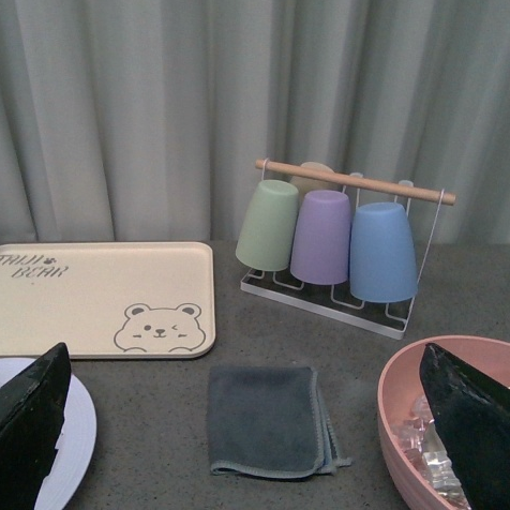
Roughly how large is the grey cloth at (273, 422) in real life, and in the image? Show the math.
Real size ≈ 12.5 cm
Edges: (207, 422), (330, 422)
Size in the image = 330 - 207 = 123 px
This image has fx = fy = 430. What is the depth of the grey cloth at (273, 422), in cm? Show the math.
Distance from the camera = focal length · real size / size in the image = 430 · 12.5 / 123 = 43.7 cm
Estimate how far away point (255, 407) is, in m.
0.445
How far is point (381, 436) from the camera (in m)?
0.344
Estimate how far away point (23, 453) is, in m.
0.079
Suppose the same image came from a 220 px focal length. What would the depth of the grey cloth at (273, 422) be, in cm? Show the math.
Distance from the camera = focal length · real size / size in the image = 220 · 12.5 / 123 = 22.4 cm
